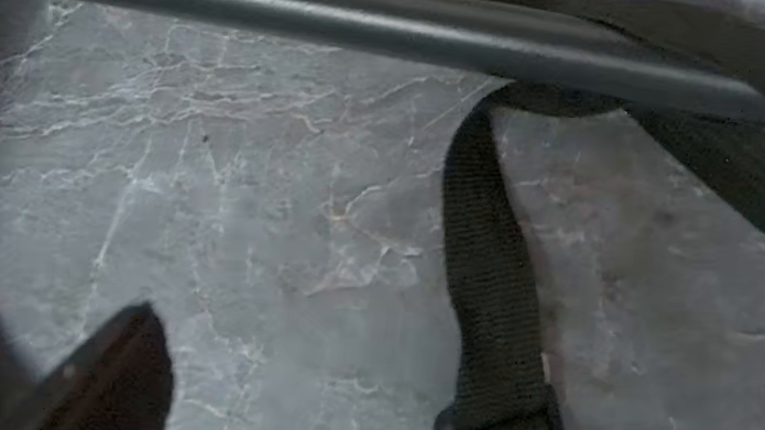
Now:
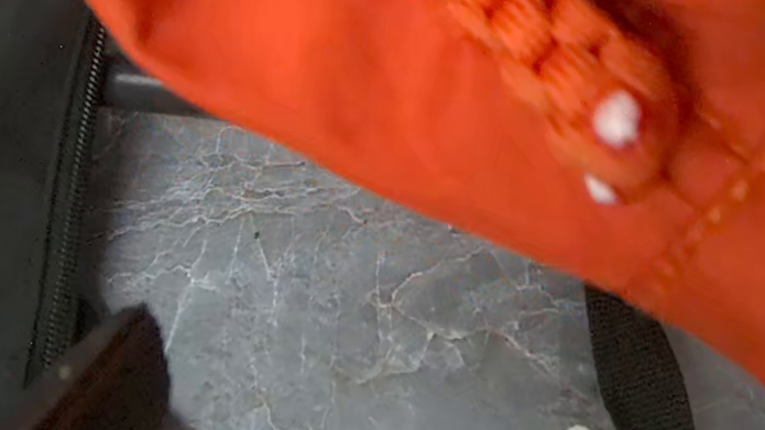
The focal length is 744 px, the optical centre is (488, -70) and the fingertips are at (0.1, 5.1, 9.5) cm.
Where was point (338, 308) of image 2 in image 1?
[288, 217]
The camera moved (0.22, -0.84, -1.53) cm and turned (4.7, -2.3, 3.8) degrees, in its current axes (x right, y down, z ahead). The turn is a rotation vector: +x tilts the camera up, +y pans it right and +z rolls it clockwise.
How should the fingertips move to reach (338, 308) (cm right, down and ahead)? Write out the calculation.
In image 1: (288, 217)
Lens distortion: small
With the camera's turn undone = (288, 217) rotated by (-4.7, 2.3, -3.8) degrees = (335, 299)
Parallax in y = 299 − 308 = -9 px, too small to triangulate
Depth by eye ≈ 22.1 cm
Right of the camera ≈ -4.5 cm
Down from the camera ≈ 10.5 cm
From the fingertips = (right, down, depth) − fingertips = (-4.5, 10.5, 22.1) − (0.1, 5.1, 9.5) = (-4.6, 5.4, 12.6) cm
Is that point where the fingertips would close? no
